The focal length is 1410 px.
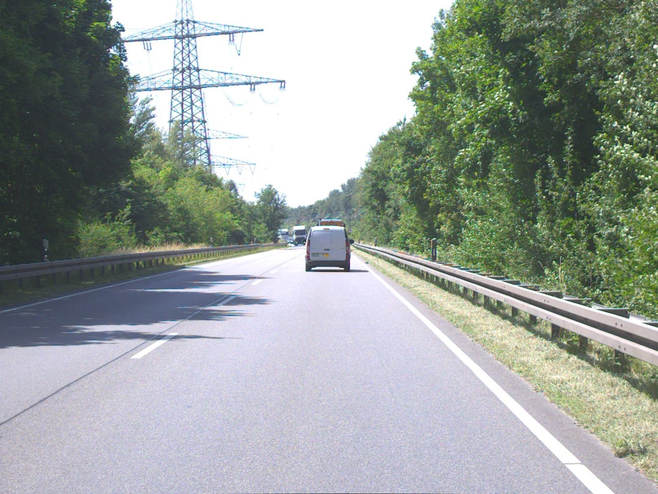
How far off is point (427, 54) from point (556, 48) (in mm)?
29443

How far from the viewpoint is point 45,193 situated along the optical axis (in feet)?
168

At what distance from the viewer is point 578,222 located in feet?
111

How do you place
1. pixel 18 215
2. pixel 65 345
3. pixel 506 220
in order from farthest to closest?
pixel 506 220 → pixel 18 215 → pixel 65 345

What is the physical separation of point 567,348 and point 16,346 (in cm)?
707

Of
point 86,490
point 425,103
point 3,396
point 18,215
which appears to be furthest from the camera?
point 425,103

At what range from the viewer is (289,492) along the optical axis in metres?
8.30

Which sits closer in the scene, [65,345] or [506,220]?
[65,345]

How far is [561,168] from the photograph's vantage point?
3942 centimetres

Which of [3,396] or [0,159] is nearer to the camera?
[3,396]

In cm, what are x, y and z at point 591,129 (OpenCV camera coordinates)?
(621, -276, 3327)

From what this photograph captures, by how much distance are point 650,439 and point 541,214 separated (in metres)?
30.2

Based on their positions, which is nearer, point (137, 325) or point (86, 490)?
point (86, 490)

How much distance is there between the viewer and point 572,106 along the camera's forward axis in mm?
33602

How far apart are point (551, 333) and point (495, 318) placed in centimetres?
461

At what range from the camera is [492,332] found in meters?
19.6

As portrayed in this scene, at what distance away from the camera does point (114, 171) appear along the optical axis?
155ft

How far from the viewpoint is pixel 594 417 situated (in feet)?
36.7

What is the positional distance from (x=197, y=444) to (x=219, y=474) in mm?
1264

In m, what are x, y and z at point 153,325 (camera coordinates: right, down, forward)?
(-2.76, 1.23, 22.19)

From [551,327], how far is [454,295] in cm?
1158

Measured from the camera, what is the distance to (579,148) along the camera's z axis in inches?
1350

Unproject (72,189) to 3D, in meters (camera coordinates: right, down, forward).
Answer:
(-8.26, -1.86, 45.45)
